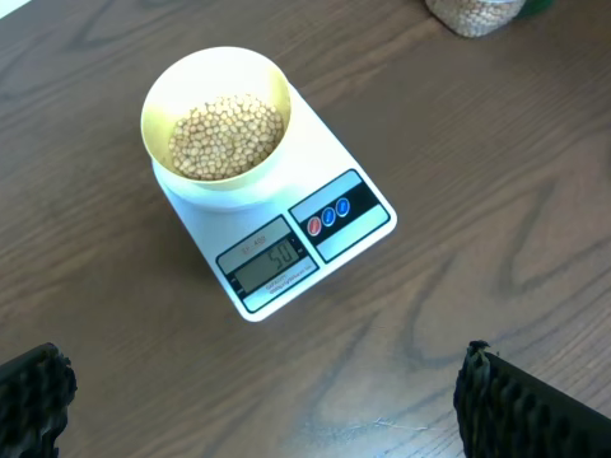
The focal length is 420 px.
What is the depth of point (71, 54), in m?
0.460
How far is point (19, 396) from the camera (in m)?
0.077
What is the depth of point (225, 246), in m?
0.341
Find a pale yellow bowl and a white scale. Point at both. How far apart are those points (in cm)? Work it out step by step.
Pale yellow bowl: pixel (218, 71), depth ≈ 34.3 cm
White scale: pixel (278, 243), depth ≈ 34.0 cm
Offset across the image ≈ 15.1 cm
Depth offset = 34.3 - 34.0 = 0.3 cm
Total distance = √(offset across the image² + depth offset²) = √(15.1² + 0.3²) = 15.1 cm
